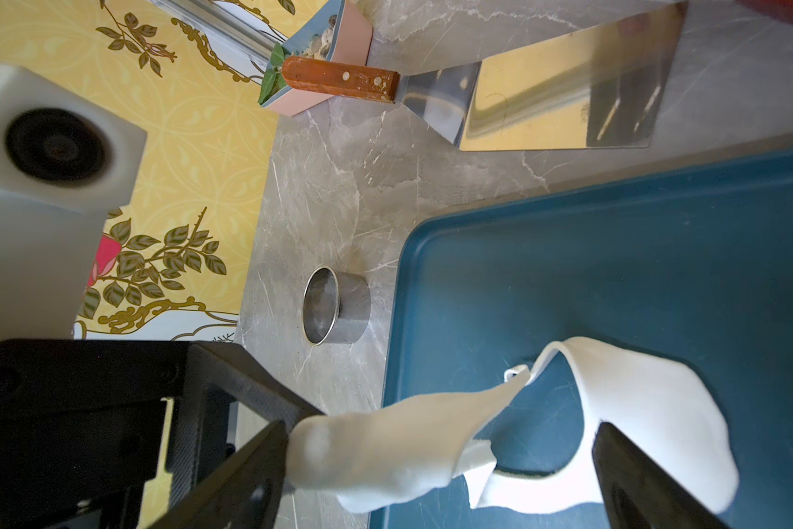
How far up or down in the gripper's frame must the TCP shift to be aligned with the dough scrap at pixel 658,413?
Move 23 millimetres down.

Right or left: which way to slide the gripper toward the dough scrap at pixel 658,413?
Looks like right.

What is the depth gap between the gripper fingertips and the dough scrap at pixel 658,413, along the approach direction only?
Around 28 millimetres to go.

